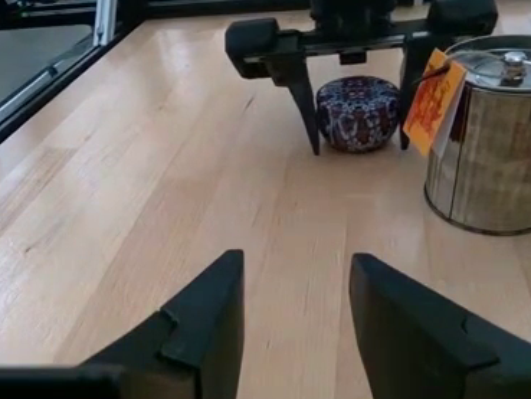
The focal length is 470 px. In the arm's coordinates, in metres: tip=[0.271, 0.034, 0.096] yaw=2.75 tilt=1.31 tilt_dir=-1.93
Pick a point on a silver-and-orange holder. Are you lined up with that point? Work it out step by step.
Silver-and-orange holder: at (505, 134)
Spot straight below the gripper: below the image
Error right in the image ≈ 0.106 m
Error up in the image ≈ 0.131 m
Image right, in the arm's axes = (cos(yaw), sin(yaw)) = (cos(2.75), sin(2.75)) = (-0.924, 0.382)
Image up, in the arm's axes = (-sin(yaw), cos(yaw)) = (-0.382, -0.924)
Move = error right * image right + error up * image up = 0.106 * (-0.924, 0.382) + 0.131 * (-0.382, -0.924) = (-0.148, -0.081) m
New position = tip + move = (0.271, 0.034) + (-0.148, -0.081) = (0.123, -0.047) m
Length of the move = sqrt((-0.148)^2 + (-0.081)^2) = 0.169 m
Lined up (within 0.02 m)? 0.169 >= 0.02, so no
